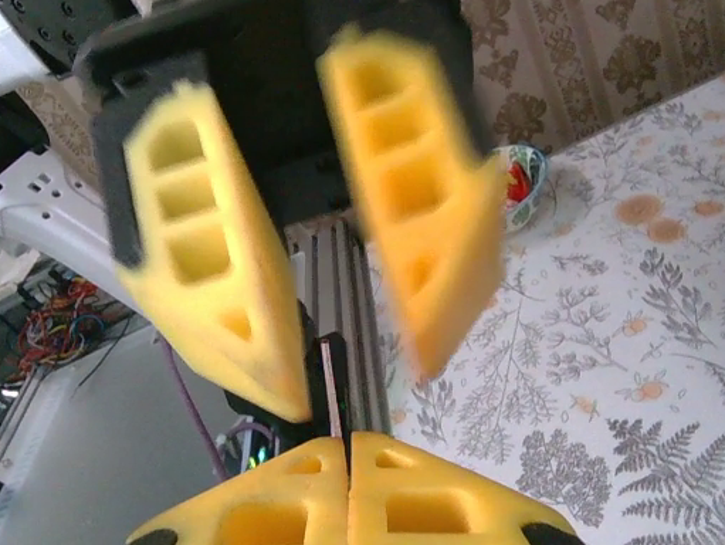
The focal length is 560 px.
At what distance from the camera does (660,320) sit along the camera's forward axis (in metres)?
0.427

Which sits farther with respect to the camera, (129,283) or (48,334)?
(48,334)

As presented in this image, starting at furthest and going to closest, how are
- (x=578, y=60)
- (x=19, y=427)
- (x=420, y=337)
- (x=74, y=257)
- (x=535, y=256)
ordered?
(x=19, y=427)
(x=578, y=60)
(x=535, y=256)
(x=74, y=257)
(x=420, y=337)

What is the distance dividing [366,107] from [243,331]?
0.049 m

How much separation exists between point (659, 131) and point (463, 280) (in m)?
0.586

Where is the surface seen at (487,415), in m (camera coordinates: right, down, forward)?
(0.097, 0.111, 0.441)

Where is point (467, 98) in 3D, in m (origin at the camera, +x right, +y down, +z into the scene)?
(0.020, -0.033, 0.103)

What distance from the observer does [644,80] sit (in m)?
0.679

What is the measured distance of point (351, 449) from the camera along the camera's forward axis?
3.31 inches

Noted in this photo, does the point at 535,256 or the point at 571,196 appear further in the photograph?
the point at 571,196

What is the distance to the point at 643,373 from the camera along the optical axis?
1.324ft

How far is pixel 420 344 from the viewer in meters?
0.090

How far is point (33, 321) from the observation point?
91.0 cm

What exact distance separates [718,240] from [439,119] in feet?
1.458

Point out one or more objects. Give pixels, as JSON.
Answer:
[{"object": "key", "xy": [332, 391]}]

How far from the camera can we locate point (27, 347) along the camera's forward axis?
2.928ft

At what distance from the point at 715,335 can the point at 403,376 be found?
0.244m

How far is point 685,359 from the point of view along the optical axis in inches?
15.58
